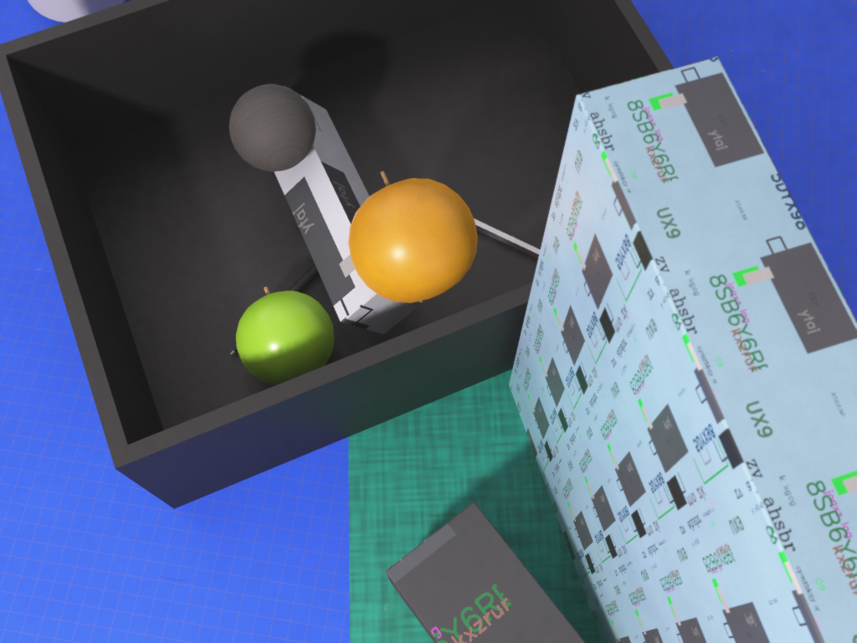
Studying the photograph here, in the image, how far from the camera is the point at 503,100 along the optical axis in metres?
0.721

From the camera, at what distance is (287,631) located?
0.581 meters

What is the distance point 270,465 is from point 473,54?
0.360 metres

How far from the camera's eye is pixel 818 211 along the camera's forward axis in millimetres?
686

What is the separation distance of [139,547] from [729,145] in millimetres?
456

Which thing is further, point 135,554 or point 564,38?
point 564,38

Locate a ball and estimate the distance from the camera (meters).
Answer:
(272,127), 0.588 meters

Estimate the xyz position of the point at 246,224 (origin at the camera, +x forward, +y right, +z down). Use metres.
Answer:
(0.683, -0.134, -0.071)

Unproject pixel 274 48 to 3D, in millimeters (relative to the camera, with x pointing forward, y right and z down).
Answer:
(697, -116, -205)

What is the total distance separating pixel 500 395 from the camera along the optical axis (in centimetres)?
63.6

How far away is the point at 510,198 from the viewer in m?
0.689

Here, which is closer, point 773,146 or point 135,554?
point 135,554

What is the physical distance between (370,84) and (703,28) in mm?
273

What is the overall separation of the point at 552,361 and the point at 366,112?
0.317 metres

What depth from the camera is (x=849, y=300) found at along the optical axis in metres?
0.660

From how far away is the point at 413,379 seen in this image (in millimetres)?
573

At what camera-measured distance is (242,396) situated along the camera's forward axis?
0.634 m

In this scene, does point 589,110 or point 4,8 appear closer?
point 589,110
